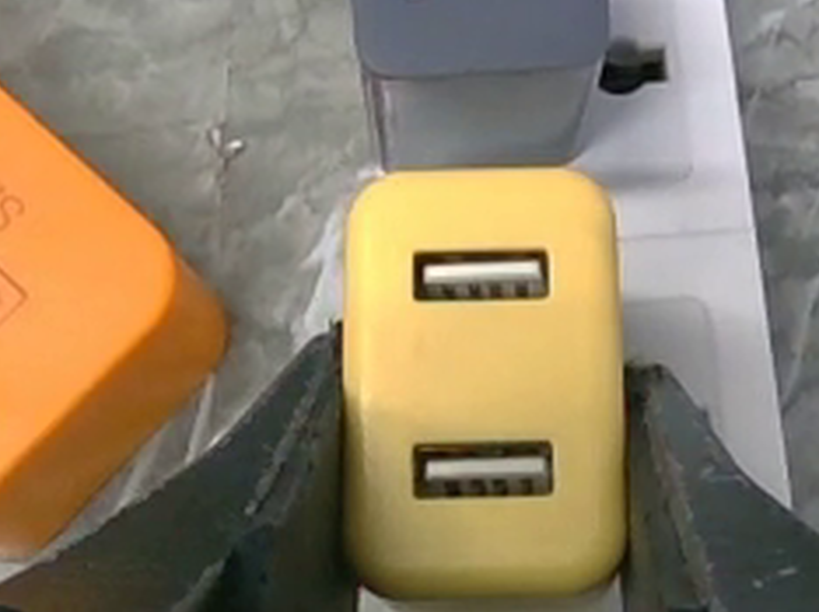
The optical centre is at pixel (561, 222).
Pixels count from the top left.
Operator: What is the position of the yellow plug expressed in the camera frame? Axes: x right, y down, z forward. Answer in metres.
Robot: (-0.007, 0.024, 0.123)
